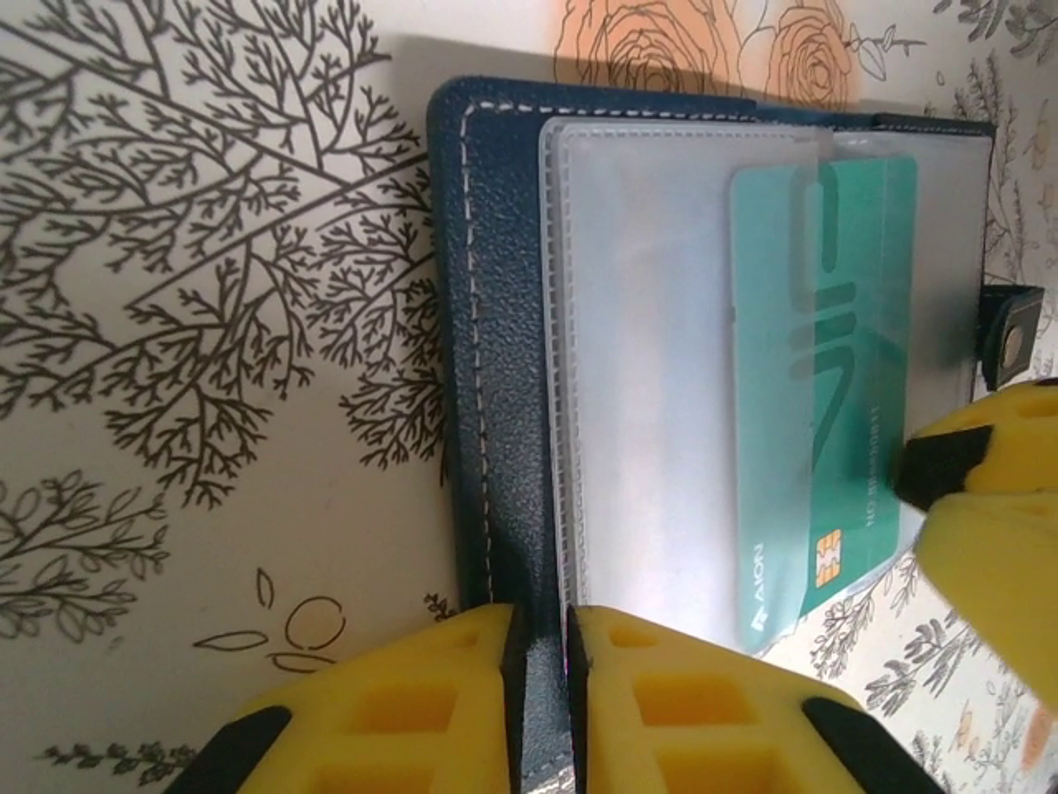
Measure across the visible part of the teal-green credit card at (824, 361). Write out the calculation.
Actual size ~ 8.6 cm
Edges: (824, 162), (824, 599)
Apparent size = 599 - 162 = 437 px
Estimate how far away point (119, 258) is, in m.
0.062
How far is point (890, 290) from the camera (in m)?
0.133
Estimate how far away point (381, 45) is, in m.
0.073
